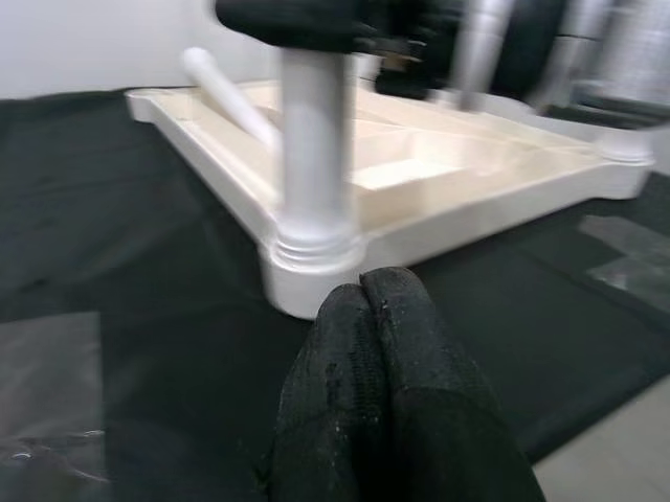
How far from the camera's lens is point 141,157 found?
1.587ft

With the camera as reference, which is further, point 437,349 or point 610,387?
point 610,387

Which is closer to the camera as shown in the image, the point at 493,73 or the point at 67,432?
the point at 493,73

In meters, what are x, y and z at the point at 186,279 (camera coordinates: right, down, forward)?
(-0.104, 0.019, 0.290)

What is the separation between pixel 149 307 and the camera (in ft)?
0.870

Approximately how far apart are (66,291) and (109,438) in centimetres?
12.8

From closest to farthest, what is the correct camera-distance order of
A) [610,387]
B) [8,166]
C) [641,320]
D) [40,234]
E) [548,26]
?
[548,26] → [610,387] → [641,320] → [40,234] → [8,166]

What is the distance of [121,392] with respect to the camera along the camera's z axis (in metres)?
0.213

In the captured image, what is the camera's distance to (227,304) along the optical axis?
0.269 metres

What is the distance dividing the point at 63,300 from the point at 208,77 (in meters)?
0.353

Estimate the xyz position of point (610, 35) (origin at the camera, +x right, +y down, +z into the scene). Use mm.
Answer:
(88, -71, 138)

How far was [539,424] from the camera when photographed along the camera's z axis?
0.207 meters

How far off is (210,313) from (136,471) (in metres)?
0.099

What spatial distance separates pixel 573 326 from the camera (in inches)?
10.41

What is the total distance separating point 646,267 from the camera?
0.325 m

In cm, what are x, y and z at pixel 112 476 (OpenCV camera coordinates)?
(-9.5, 9.4, 17.8)

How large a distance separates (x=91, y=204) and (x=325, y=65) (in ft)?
0.958

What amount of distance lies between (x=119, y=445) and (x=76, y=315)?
104 millimetres

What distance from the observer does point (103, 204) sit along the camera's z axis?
0.384m

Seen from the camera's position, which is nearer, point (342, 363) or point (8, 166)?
point (342, 363)

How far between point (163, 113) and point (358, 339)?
0.511 metres

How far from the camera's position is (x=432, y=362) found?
62mm

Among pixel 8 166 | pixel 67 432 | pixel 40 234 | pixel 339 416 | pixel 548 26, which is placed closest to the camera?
pixel 339 416
